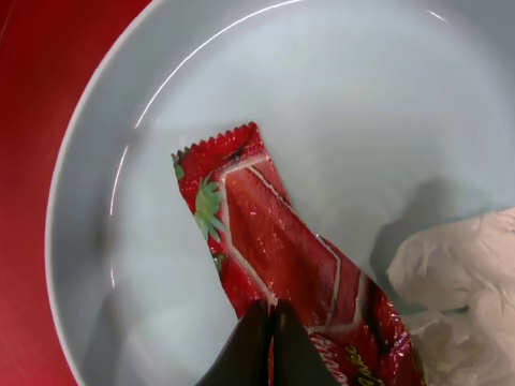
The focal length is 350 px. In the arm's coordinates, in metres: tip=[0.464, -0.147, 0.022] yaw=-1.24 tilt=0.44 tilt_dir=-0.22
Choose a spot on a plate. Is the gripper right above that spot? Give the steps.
Plate: pixel (359, 108)
Spot straight below the gripper: (260, 296)
Offset right in the picture ~ 0.039 m
Offset up in the picture ~ 0.062 m
Picture right, in the arm's axes = (cos(yaw), sin(yaw)) = (cos(-1.24), sin(-1.24)) = (0.325, -0.946)
Picture up, in the arm's axes = (-sin(yaw), cos(yaw)) = (0.946, 0.325)
Move = offset right * picture right + offset up * picture up = 0.039 * (0.325, -0.946) + 0.062 * (0.946, 0.325) = (0.071, -0.017) m
New position = tip + move = (0.464, -0.147) + (0.071, -0.017) = (0.535, -0.164) m
Length of the move = sqrt(0.071**2 + (-0.017)**2) = 0.073 m
Lined up (within 0.02 m)? 0.073 >= 0.02, so no
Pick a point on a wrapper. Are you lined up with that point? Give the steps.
Wrapper: pixel (274, 247)
Spot straight below the gripper: (260, 296)
Offset right in the picture ~ 0.004 m
Offset up in the picture ~ 0.015 m
Picture right, in the arm's axes = (cos(yaw), sin(yaw)) = (cos(-1.24), sin(-1.24)) = (0.325, -0.946)
Picture up, in the arm's axes = (-sin(yaw), cos(yaw)) = (0.946, 0.325)
Move = offset right * picture right + offset up * picture up = 0.004 * (0.325, -0.946) + 0.015 * (0.946, 0.325) = (0.015, 0.001) m
New position = tip + move = (0.464, -0.147) + (0.015, 0.001) = (0.479, -0.146) m
Length of the move = sqrt(0.015**2 + 0.001**2) = 0.015 m
Lined up (within 0.02 m)? 0.015 < 0.02, so yes
